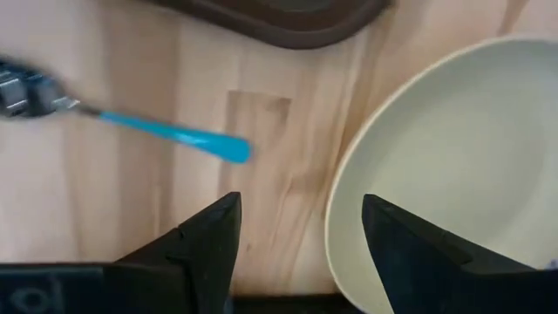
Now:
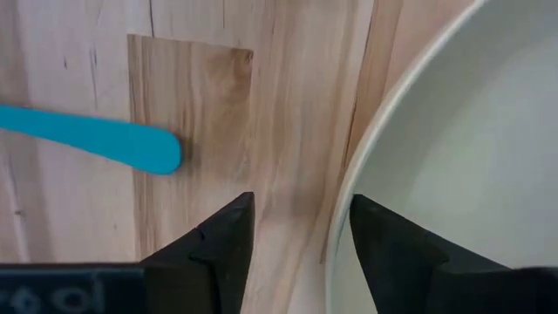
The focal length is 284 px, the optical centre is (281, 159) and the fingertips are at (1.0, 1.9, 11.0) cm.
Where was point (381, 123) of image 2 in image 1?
[357, 142]
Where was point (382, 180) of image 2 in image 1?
[359, 171]
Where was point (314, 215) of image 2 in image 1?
[318, 191]
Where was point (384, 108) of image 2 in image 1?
[360, 133]
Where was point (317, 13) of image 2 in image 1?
[327, 80]
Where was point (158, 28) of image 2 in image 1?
[244, 87]
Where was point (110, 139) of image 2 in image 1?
[213, 143]
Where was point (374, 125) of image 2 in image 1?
[353, 143]
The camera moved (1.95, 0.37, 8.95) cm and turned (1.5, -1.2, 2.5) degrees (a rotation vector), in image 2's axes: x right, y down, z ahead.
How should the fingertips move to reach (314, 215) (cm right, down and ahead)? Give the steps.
Match in image 1: (318, 191)
Lens distortion: small
With the camera's turn undone = (318, 191) rotated by (-1.5, 1.2, -2.5) degrees = (326, 197)
Parallax in y = 197 - 215 = -18 px
Pixels from centre = 197 - 159 = 38 px
Depth = (focal length · move down - pixels from centre · move ahead) / parallax = (284 · 0.37 - 38 · 8.95) / (-18) = (105.08 - 340.1) / (-18) = -235.02 / (-18) = 13.1 cm
Right of the camera = (x - centre x) · depth / focal length = (314 - 281) · 13.1 / 284 = 1.5 cm
Down from the camera = (y - centre y) · depth / focal length = (215 - 159) · 13.1 / 284 = 2.6 cm
Offset = (right, down, depth) - fingertips = (1.5, 2.6, 13.1) - (1.0, 1.9, 11.0) = (0.5, 0.7, 2.1) cm
If I closed now, would that point be between the fingertips? no
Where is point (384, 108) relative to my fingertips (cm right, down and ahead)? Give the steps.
Match in image 1: (360, 133)
Lens distortion: small
With the camera's turn undone = (360, 133) rotated by (-1.5, 1.2, -2.5) degrees = (365, 137)
Parallax in y = 137 - 108 = 29 px
Pixels from centre = 137 - 159 = -22 px
Depth = (focal length · move down - pixels from centre · move ahead) / parallax = (284 · 0.37 - (-22) · 8.95) / 29 = (105.08 - (-196.9)) / 29 = 301.98 / 29 = 10.4 cm
Right of the camera = (x - centre x) · depth / focal length = (384 - 281) · 10.4 / 284 = 3.8 cm
Down from the camera = (y - centre y) · depth / focal length = (108 - 159) · 10.4 / 284 = -1.9 cm
Offset = (right, down, depth) - fingertips = (3.8, -1.9, 10.4) - (1.0, 1.9, 11.0) = (2.8, -3.8, -0.6) cm
If I closed now, would that point be between the fingertips? no
